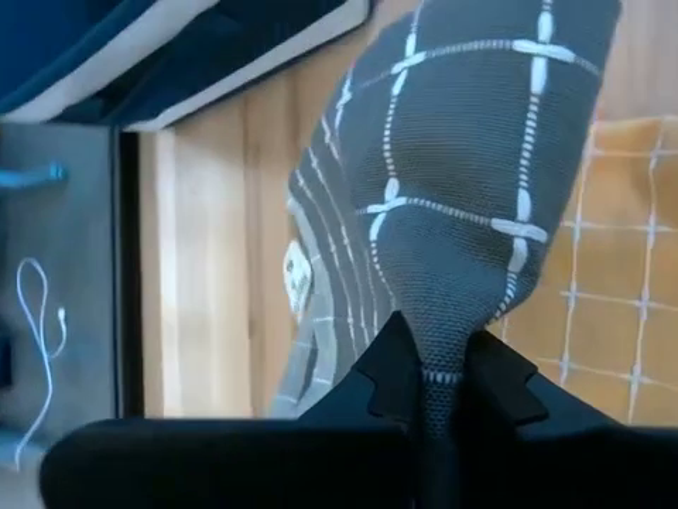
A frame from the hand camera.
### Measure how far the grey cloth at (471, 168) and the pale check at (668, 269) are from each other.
16.2 cm

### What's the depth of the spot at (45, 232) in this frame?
225.6 cm

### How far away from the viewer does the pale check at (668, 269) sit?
19.2 cm

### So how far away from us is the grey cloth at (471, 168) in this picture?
9.0 cm

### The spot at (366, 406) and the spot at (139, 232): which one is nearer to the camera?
the spot at (366, 406)

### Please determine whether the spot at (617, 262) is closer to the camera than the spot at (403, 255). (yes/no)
no

